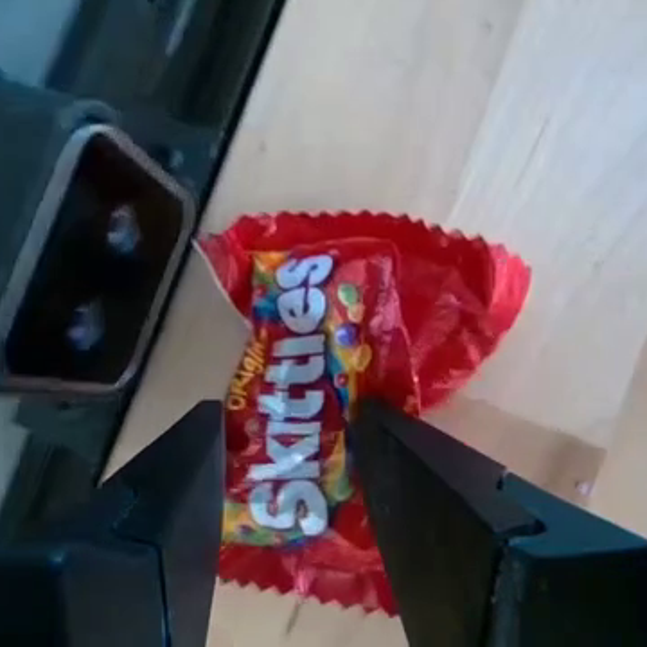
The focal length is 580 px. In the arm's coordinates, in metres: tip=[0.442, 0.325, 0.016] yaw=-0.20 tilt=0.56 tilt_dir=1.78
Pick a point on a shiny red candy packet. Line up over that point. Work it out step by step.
Shiny red candy packet: pixel (380, 299)
Spot straight below the gripper: (302, 421)
Error right in the image ≈ 0.015 m
Error up in the image ≈ 0.022 m
Image right, in the arm's axes = (cos(yaw), sin(yaw)) = (cos(-0.20), sin(-0.20)) = (0.980, -0.199)
Image up, in the arm's axes = (-sin(yaw), cos(yaw)) = (0.199, 0.980)
Move = error right · image right + error up · image up = 0.015 · (0.980, -0.199) + 0.022 · (0.199, 0.980) = (0.019, 0.019) m
New position = tip + move = (0.442, 0.325) + (0.019, 0.019) = (0.461, 0.344) m
Length of the move = √(0.019² + 0.019²) = 0.027 m
Lined up already (within 0.02 m)? 0.027 ≥ 0.02, so no
